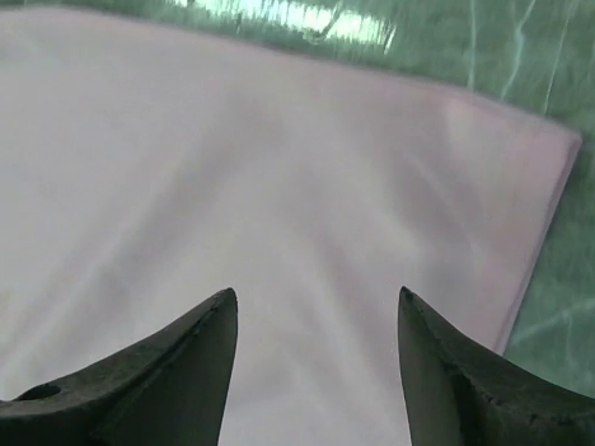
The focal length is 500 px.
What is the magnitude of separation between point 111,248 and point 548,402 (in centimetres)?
24.5

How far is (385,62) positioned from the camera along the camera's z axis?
182 mm

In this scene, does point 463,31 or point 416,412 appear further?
point 463,31

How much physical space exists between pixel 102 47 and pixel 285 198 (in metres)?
0.112

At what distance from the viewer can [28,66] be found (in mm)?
261

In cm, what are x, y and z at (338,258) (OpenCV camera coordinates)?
(1.8, 1.5, 21.2)

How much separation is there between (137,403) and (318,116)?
0.145 m

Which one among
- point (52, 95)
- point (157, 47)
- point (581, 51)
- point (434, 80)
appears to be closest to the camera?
point (581, 51)

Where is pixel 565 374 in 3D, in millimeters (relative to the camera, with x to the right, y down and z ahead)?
(102, 58, 182)

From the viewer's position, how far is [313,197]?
0.210 metres

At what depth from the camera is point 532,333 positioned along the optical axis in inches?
7.24

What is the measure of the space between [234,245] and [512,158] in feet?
0.416

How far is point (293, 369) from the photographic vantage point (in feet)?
0.784

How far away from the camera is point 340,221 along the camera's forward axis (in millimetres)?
207

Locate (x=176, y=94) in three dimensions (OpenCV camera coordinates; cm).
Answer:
(-5.3, -5.6, 22.7)

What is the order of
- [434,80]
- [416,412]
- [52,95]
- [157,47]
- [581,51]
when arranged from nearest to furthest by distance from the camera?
[416,412] → [581,51] → [434,80] → [157,47] → [52,95]

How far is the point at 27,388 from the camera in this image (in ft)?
1.128

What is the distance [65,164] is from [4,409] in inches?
8.93

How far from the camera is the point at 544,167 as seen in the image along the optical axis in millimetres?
167

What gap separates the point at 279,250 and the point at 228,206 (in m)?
0.031

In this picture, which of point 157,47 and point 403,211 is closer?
point 403,211

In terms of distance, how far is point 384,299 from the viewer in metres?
0.208
